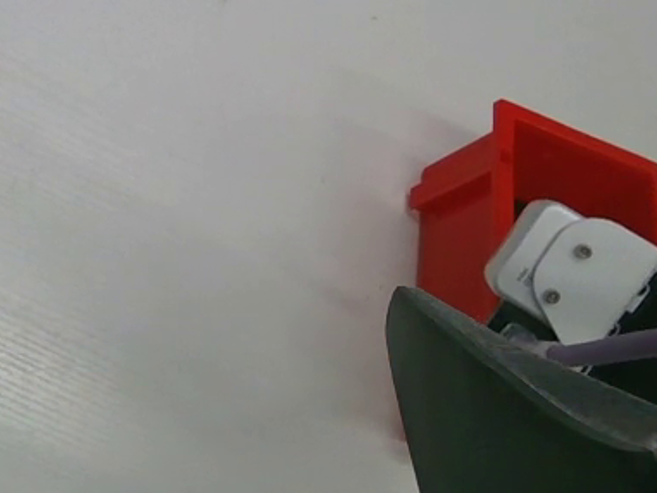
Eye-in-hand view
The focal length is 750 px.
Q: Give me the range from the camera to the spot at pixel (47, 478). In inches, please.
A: 12.4 inches
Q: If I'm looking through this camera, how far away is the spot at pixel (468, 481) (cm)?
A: 10.9 centimetres
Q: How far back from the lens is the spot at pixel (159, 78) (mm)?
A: 395 millimetres
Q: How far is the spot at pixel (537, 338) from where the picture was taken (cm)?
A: 29.8 centimetres
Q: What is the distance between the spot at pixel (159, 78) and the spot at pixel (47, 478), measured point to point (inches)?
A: 8.3 inches
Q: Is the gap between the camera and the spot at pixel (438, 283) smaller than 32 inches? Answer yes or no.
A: yes
